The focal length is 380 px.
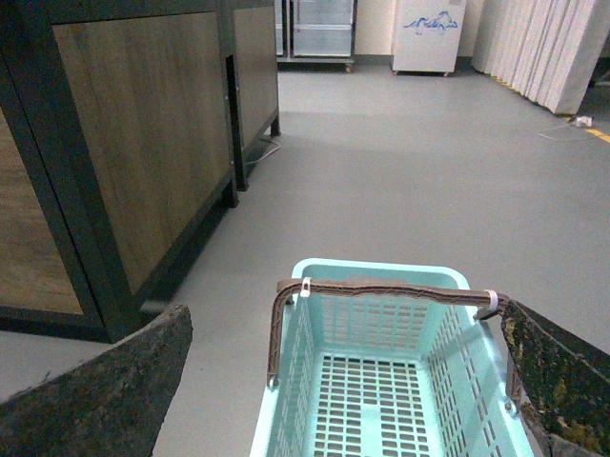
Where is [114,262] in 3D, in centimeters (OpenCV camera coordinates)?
(-31.4, 4.7, 62.6)

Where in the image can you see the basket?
(372, 268)

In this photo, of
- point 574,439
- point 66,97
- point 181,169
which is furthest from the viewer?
point 181,169

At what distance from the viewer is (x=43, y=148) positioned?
1.680 feet

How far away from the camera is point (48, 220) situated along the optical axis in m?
0.576

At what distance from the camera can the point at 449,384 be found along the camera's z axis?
58.1 centimetres

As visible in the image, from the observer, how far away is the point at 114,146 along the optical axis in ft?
2.011

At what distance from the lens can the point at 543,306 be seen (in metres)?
0.837

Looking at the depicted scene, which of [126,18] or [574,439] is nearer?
[574,439]

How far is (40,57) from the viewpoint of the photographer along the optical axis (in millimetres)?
459

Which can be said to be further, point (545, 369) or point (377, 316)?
point (377, 316)

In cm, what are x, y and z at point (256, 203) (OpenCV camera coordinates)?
(-15.5, -9.9, 123.4)

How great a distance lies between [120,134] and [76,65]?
12.8 centimetres

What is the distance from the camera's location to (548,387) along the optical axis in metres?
0.082

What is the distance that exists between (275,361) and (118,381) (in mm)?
357

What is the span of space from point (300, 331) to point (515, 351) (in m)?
0.480

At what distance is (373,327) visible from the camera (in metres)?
0.682

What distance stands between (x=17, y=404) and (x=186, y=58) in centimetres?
93.0
